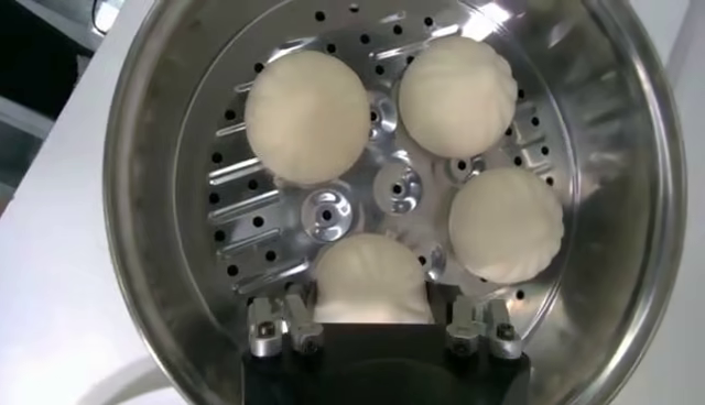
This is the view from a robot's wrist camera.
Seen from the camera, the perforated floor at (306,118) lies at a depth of 204 millimeters.
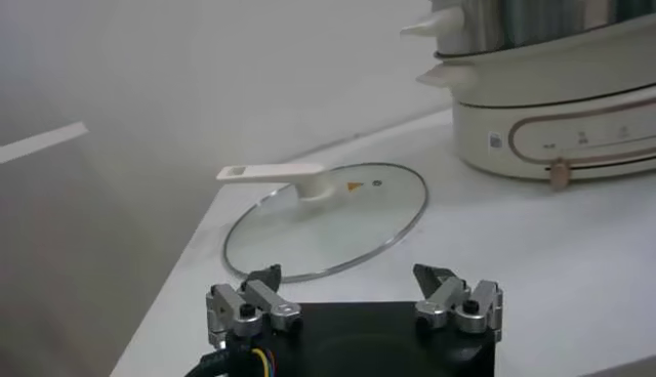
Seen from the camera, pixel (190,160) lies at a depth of 737 millimeters.
